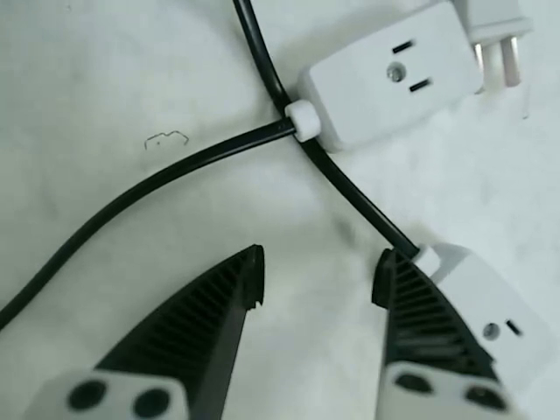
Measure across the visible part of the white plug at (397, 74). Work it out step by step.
Actual span ≈ 5.0 cm
Edge pixels: (318, 114), (467, 40)
Span in the image = √((467 − 318)² + (114 − 40)²) = 166 px
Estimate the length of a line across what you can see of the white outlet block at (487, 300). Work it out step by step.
Actual span ≈ 4.9 cm
Edge pixels: (450, 245), (538, 373)
Span in the image = √((538 − 450)² + (373 − 245)²) = 155 px
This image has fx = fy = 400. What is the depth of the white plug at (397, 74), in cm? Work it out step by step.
Distance = focal length × actual span / span in the image = 400 × 5.0 / 166 = 12.0 cm
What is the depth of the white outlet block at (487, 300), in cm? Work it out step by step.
Distance = focal length × actual span / span in the image = 400 × 4.9 / 155 = 12.6 cm
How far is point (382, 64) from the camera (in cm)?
11.6
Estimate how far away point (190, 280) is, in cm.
13.5
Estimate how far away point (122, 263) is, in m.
0.133
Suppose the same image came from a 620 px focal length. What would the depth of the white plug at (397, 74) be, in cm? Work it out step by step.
Distance = focal length × actual span / span in the image = 620 × 5.0 / 166 = 18.7 cm
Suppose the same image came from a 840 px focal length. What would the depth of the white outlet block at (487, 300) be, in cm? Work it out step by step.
Distance = focal length × actual span / span in the image = 840 × 4.9 / 155 = 26.6 cm
